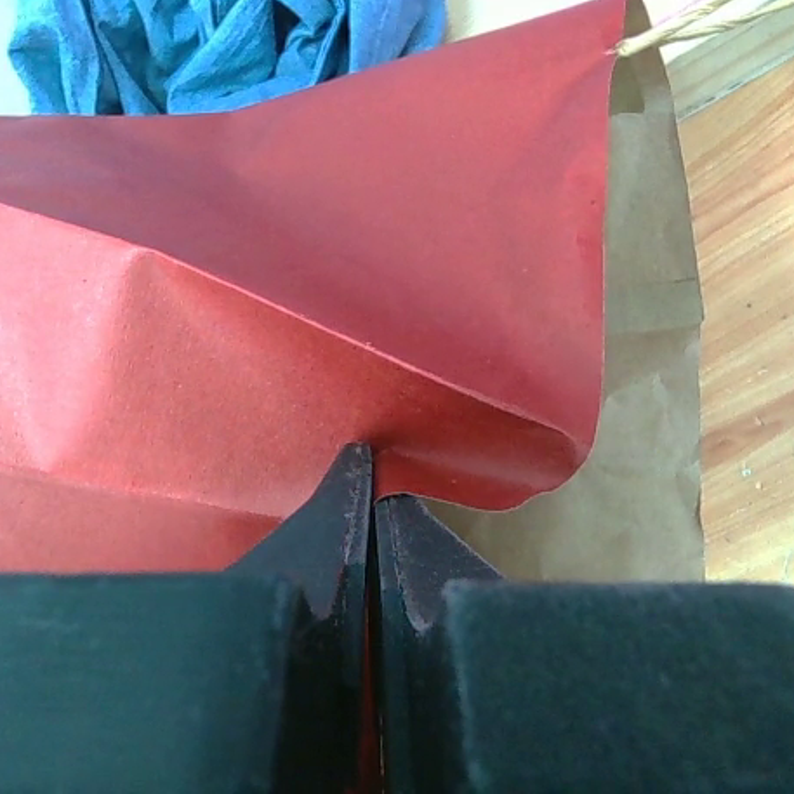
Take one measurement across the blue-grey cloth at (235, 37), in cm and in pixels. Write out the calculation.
True size ~ 23.3 cm
Opposite edges: (13, 37), (442, 37)
Apparent size = 442 - 13 = 429 px
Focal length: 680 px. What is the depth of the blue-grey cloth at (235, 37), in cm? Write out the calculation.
Depth = focal length * true size / apparent size = 680 * 23.3 / 429 = 36.9 cm
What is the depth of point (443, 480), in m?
0.145
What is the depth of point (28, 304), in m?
0.141
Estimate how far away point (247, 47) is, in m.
0.361
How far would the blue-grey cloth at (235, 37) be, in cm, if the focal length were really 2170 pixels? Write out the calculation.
Depth = focal length * true size / apparent size = 2170 * 23.3 / 429 = 117.9 cm
